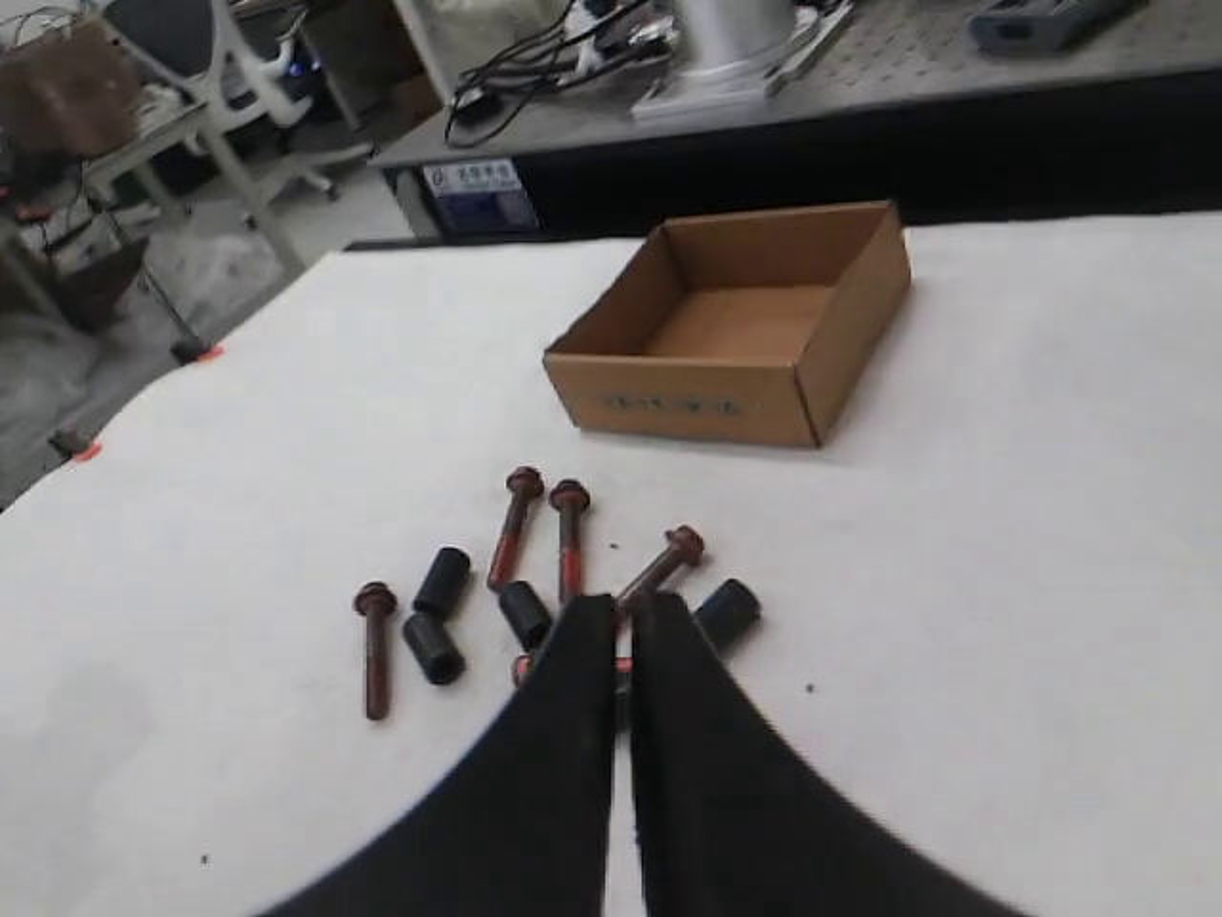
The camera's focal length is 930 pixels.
Operator: How wide should I open the fingers to get around the box? Give it in mm.
Robot: Something like 182 millimeters.
